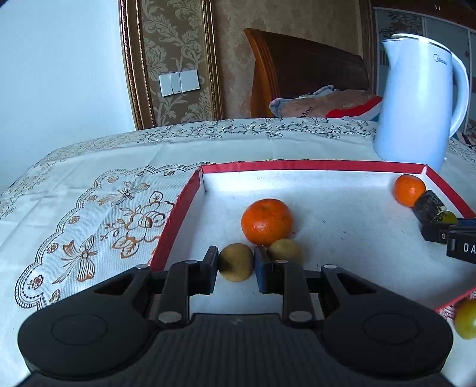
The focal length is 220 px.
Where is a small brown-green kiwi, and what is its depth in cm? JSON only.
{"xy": [235, 260], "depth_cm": 13.8}
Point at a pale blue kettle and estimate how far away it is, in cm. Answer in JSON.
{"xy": [417, 121], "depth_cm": 24.6}
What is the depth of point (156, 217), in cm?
23.3
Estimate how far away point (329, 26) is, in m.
1.35
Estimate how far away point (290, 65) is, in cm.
108.1
